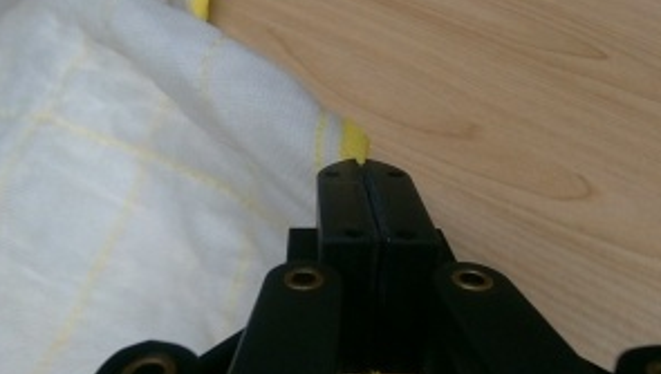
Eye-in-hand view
estimated 3D distance, the spot at (124, 21) to the cloth at pixel (41, 169): 2.4 inches
estimated 3D distance, the spot at (12, 234) to the spot at (43, 245): 0.5 inches
estimated 3D distance, the spot at (395, 307) to the spot at (95, 207): 4.7 inches
estimated 3D distance, the spot at (267, 175) to the spot at (471, 39): 4.2 inches
the cloth at pixel (41, 169) camera depth: 6.5 inches
farther one between the spot at (395, 307) and the spot at (267, 175): The spot at (267, 175)
camera-nearest of the spot at (471, 39) and the spot at (43, 245): The spot at (43, 245)
the spot at (12, 234) distance to camera: 6.1 inches
